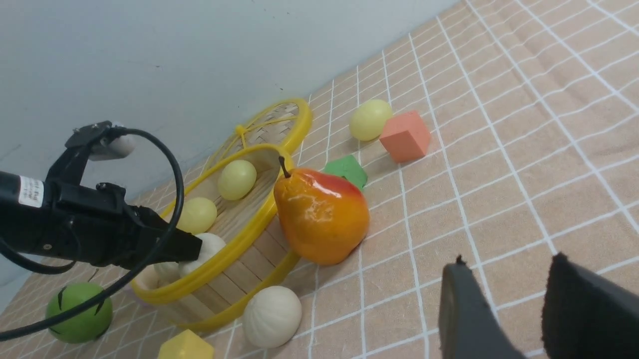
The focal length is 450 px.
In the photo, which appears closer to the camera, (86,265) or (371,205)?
(371,205)

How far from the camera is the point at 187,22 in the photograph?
0.73 m

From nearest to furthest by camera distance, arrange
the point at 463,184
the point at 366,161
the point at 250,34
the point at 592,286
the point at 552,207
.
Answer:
the point at 592,286
the point at 552,207
the point at 463,184
the point at 366,161
the point at 250,34

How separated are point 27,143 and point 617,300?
1.01 m

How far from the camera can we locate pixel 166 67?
2.558ft

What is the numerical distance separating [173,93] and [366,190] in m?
0.49

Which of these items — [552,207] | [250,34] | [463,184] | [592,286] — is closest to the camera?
[592,286]

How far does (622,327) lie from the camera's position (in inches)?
3.27

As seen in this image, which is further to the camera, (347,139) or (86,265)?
(86,265)

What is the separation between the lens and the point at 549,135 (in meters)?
0.38

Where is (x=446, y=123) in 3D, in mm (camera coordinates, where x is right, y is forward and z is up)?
(125, 483, 68)

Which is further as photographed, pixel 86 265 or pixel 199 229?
pixel 86 265

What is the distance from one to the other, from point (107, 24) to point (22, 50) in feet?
0.52

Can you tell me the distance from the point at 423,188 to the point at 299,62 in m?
0.43

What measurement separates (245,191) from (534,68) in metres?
0.35

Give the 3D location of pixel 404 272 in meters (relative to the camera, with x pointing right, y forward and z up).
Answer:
(0.061, 0.368, -0.069)

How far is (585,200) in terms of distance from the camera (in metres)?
0.31

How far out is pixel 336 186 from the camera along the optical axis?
1.336 ft

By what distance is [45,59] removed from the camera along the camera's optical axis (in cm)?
76.5

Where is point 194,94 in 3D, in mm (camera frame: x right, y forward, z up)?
(-241, 813, 167)

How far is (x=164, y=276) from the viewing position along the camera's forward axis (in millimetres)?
484

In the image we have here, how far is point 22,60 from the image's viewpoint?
0.76 meters

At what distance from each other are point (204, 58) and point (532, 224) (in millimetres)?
621
